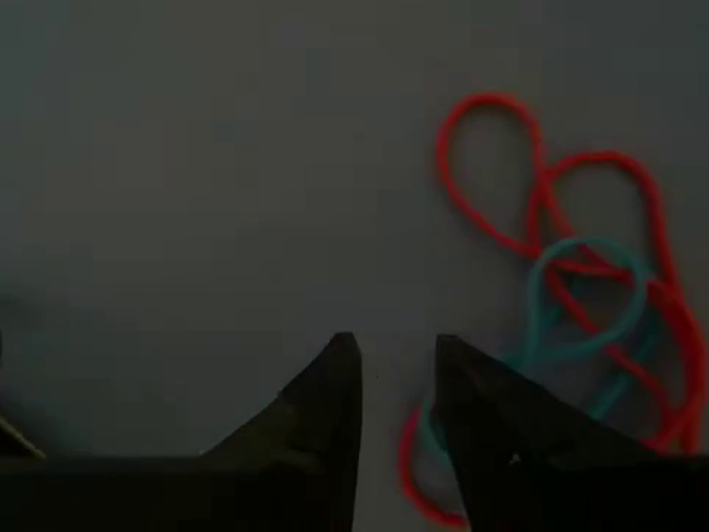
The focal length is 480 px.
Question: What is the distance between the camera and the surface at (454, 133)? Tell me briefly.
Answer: Maybe 12.4 cm.

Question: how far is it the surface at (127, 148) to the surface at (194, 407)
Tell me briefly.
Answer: About 7.9 cm apart.

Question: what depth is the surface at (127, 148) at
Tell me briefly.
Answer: Close to 13.7 cm.

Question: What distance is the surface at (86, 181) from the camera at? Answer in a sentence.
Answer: It's roughly 14.1 cm from the lens.

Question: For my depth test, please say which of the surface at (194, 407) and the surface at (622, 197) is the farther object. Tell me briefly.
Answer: The surface at (194, 407).

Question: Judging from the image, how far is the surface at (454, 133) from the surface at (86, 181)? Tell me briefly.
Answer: About 10.6 cm.

